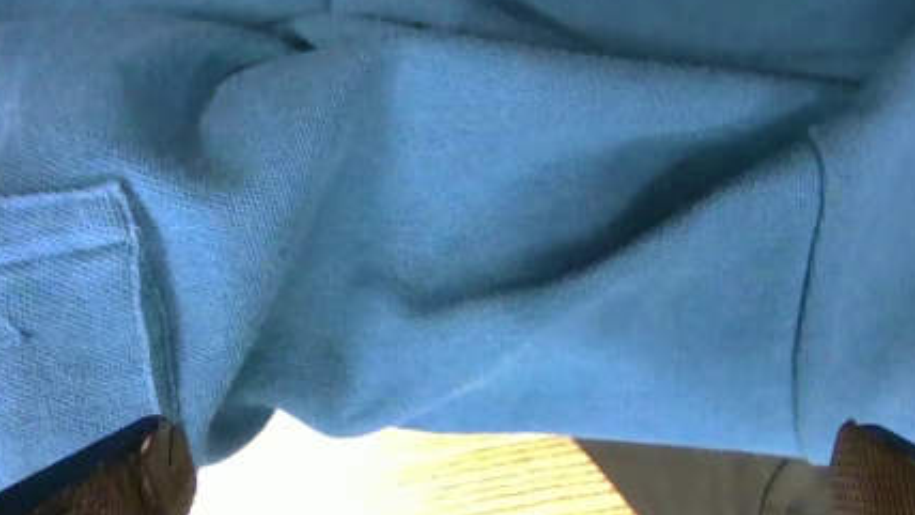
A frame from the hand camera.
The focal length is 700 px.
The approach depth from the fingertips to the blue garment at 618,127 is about 13 centimetres.
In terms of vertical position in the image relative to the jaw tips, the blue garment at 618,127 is further up.
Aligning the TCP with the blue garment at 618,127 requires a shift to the right.
